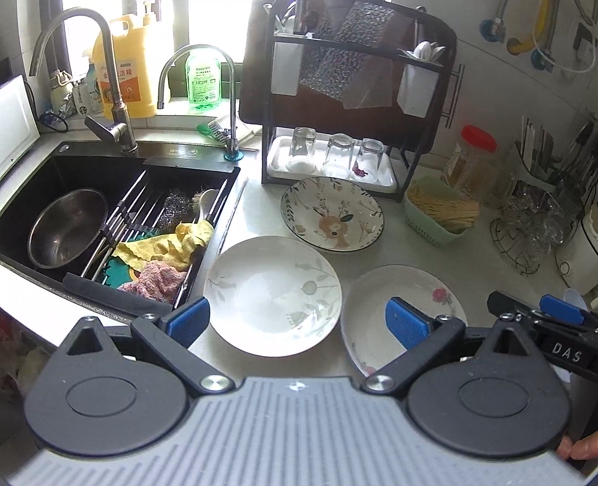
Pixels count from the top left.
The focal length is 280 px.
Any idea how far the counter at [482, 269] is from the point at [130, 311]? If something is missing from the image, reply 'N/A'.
Roughly 631 mm.
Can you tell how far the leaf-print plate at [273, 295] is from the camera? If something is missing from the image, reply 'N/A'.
Roughly 396 mm.
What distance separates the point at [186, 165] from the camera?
Roughly 588 mm.
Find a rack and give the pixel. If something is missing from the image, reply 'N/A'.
[355, 101]
